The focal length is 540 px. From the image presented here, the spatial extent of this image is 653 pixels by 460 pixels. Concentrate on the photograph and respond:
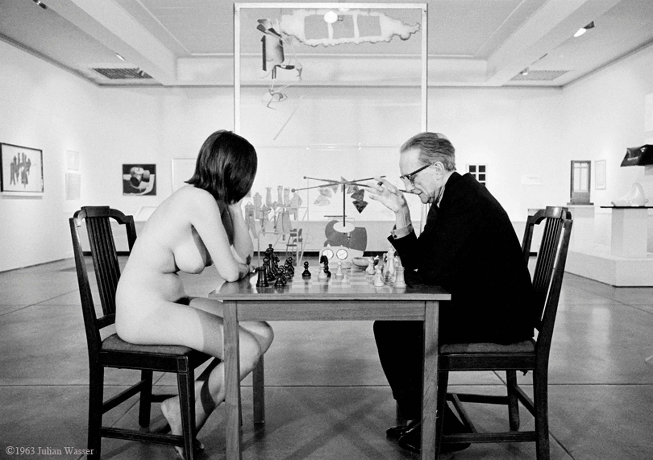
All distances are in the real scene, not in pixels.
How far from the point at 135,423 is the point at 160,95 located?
9176 millimetres

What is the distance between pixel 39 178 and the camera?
8594 millimetres

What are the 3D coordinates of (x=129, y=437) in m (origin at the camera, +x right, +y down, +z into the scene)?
(-0.71, 0.74, 1.94)

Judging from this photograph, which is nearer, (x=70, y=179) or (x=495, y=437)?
(x=495, y=437)

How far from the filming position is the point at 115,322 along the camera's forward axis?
2.09 m

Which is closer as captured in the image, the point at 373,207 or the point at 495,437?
the point at 495,437

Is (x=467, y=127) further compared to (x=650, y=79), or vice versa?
(x=467, y=127)

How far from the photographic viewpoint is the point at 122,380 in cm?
304

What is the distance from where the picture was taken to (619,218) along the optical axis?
6.71 meters

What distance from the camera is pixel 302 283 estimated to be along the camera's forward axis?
2004 millimetres

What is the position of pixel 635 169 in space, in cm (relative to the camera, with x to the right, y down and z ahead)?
(465, -92, 815)

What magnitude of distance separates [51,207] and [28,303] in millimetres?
4216

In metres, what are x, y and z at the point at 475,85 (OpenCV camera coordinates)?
(2.79, -2.72, 10.15)

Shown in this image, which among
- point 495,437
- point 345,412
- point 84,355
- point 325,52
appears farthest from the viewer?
point 325,52

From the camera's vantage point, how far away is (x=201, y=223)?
1921mm

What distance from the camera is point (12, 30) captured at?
741 cm

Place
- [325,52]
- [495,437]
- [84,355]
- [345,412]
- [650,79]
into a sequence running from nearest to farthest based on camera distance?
[495,437], [345,412], [84,355], [650,79], [325,52]

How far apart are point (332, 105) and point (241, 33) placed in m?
2.64

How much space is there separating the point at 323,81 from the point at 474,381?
305 inches

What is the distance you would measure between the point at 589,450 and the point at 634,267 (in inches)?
196

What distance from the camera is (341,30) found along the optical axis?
15.2 ft

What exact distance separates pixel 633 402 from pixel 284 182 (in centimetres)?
762

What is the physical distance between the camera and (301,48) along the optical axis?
9.30 metres
